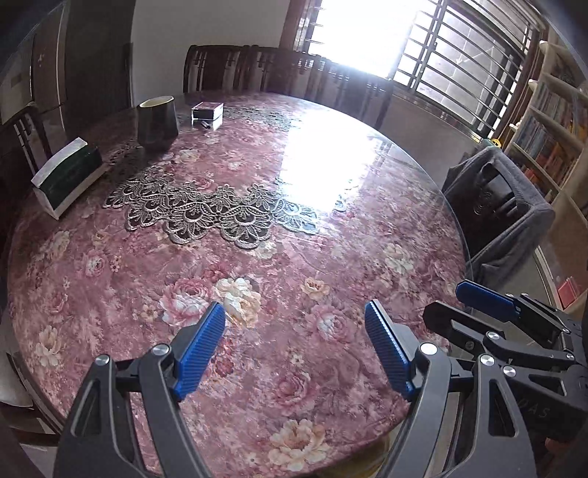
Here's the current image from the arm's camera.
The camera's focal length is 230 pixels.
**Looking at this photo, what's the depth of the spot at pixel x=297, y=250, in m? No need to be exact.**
0.31 meters

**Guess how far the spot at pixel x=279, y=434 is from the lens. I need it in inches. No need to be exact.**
6 inches

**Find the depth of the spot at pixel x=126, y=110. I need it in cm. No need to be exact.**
55 centimeters

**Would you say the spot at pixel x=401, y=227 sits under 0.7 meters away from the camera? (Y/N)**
Y

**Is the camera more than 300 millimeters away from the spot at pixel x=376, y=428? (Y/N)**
N

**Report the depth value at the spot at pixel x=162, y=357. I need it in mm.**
66 millimeters

